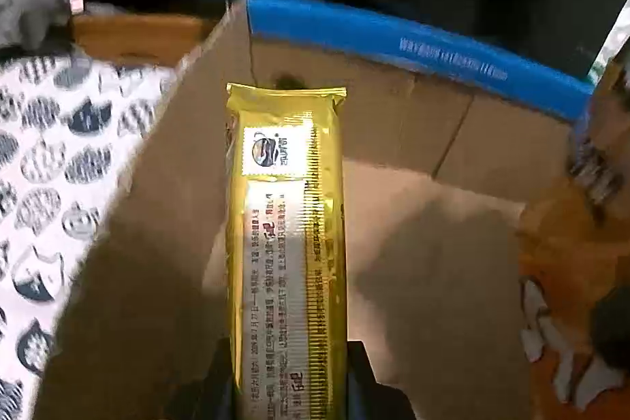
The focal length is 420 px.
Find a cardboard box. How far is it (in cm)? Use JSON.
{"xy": [453, 127], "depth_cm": 22.3}
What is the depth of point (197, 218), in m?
0.202
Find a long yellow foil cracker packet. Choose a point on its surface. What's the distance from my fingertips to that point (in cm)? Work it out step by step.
Where the fingertips would meet: at (286, 352), depth ≈ 13.1 cm
Long yellow foil cracker packet: at (283, 235), depth ≈ 11.1 cm
Ahead = object depth - fingertip depth = 11.1 - 13.1 = -2.0 cm
Right of the fingertips ≈ -0.1 cm
Down from the fingertips ≈ -3.7 cm
Total distance = √(ahead² + right² + down²) = √((-2.0)² + (-0.1)² + (-3.7)²) = 4.2 cm
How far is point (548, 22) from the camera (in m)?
0.305
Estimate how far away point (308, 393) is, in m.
0.099
